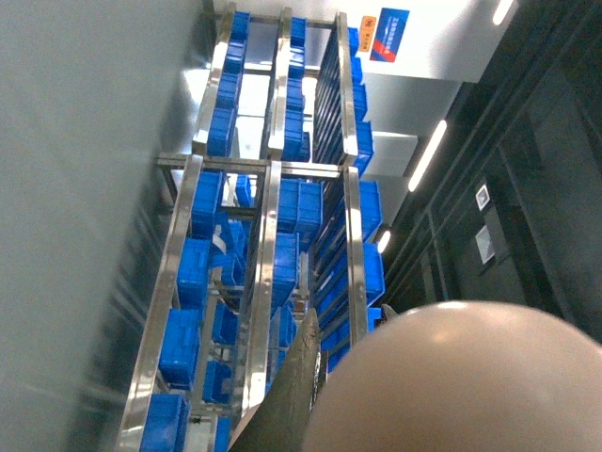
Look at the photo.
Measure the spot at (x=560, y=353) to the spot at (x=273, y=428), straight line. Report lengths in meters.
Roughly 0.054 meters in a straight line.

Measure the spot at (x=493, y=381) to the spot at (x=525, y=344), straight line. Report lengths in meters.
Roughly 0.010 meters in a straight line.

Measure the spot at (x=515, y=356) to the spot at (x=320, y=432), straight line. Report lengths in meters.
Roughly 0.038 meters in a straight line.

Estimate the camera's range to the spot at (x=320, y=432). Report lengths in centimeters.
Maybe 7.1 centimeters.

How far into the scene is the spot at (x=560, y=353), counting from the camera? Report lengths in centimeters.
Around 6.3 centimeters.

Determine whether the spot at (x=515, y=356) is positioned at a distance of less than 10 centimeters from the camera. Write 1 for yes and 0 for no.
1

